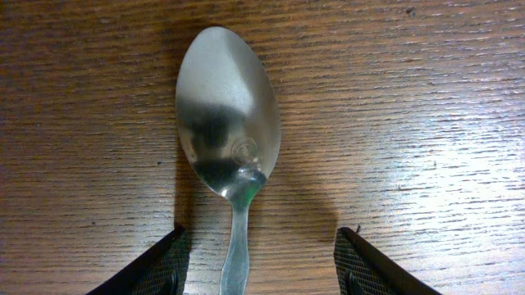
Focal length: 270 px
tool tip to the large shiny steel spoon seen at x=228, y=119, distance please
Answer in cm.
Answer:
5.1
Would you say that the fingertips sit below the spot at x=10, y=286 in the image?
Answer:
no
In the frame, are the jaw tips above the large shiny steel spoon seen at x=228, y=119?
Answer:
no
